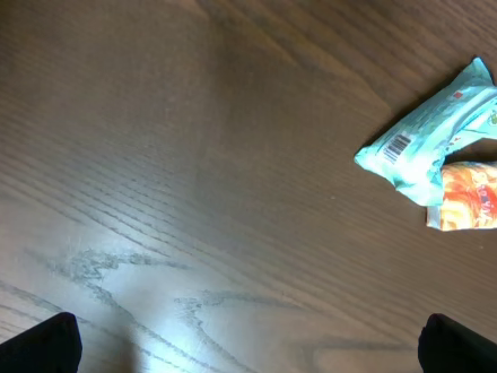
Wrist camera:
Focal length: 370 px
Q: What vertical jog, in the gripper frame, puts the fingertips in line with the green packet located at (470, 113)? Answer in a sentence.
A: On the wrist cam picture, the green packet is away from where the fingers aim, vertically, by 16 millimetres up.
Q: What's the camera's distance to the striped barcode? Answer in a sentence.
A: The striped barcode has a depth from the camera of 278 millimetres.
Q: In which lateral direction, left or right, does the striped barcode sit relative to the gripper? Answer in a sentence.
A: To reach the striped barcode, the hand has to go right.
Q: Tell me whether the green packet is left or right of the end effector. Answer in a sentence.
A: Relative to my fingers, the green packet is on my right.
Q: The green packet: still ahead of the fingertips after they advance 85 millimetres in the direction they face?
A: Yes
